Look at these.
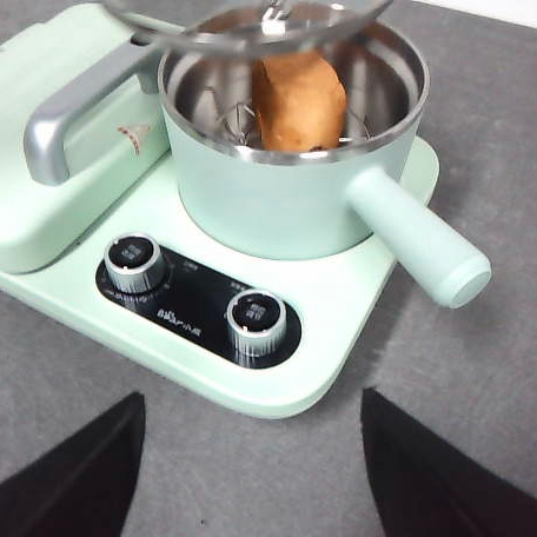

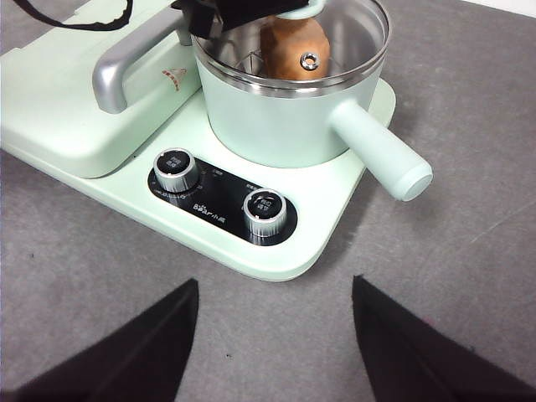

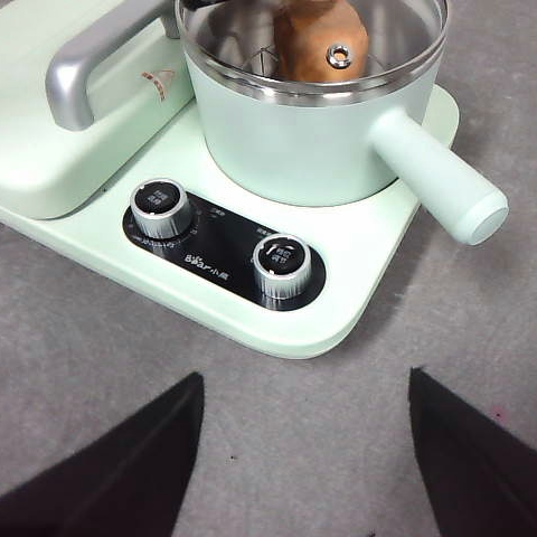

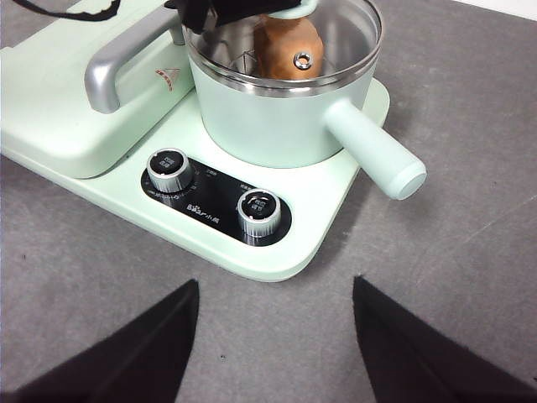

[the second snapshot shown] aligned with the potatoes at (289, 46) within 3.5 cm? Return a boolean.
false
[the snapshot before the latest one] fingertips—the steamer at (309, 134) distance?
Looks like 18.4 cm.
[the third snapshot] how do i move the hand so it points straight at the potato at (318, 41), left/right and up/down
Move 0.7 cm right and 8.7 cm up.
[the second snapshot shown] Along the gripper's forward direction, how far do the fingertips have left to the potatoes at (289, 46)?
Roughly 21.8 cm ahead of the tips.
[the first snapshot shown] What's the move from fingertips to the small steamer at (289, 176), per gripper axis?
The move is 1.9 cm right, 2.3 cm up and 17.5 cm forward.
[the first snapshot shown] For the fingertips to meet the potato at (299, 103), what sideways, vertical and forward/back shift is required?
The potato at (299, 103) is 2.7 cm right, 5.7 cm up and 21.5 cm forward.
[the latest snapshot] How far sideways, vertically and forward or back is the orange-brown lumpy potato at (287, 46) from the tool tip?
Approximately 0.9 cm right, 7.7 cm up and 21.6 cm forward.
